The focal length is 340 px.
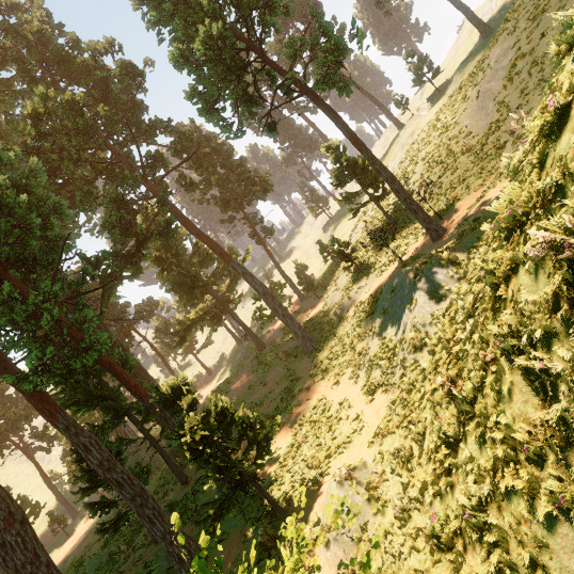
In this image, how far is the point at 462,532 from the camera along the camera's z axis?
692cm

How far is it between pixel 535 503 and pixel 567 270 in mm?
3560

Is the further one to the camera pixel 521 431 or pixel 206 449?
pixel 206 449

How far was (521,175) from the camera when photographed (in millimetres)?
6175

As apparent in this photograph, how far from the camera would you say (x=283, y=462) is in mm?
14961

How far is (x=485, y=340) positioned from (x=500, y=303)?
0.87m

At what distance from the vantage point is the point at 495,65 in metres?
23.4

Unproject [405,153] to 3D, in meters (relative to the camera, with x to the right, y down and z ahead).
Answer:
(12.49, -14.06, 34.98)

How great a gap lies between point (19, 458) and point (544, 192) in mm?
100364

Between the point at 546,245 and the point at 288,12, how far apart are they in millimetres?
19164

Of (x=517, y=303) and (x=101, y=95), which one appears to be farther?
(x=101, y=95)

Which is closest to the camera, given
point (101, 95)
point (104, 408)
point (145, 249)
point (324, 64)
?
point (324, 64)

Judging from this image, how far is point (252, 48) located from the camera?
679 inches

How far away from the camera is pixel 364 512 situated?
947 centimetres

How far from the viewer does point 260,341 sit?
113 ft

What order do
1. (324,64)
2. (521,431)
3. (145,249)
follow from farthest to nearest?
(145,249) > (324,64) > (521,431)

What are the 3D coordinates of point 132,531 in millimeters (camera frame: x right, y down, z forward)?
(-9607, 15236, 22216)

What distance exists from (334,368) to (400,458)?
944 cm

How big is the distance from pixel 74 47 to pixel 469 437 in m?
34.3

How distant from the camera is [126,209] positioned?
22.1 meters

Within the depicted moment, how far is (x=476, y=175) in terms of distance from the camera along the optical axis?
20.6 metres

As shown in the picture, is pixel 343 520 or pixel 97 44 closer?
pixel 343 520

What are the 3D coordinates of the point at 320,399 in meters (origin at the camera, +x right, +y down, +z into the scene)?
(1.72, 5.65, 17.55)
